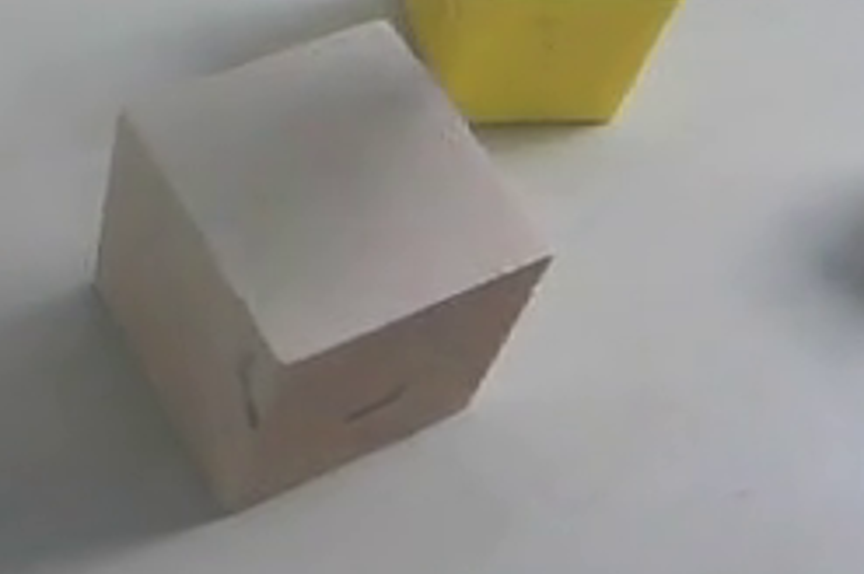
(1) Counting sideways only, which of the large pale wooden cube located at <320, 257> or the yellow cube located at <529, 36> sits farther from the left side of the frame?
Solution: The yellow cube
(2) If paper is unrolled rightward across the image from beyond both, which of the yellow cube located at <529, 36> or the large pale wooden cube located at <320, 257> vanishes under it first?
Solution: The large pale wooden cube
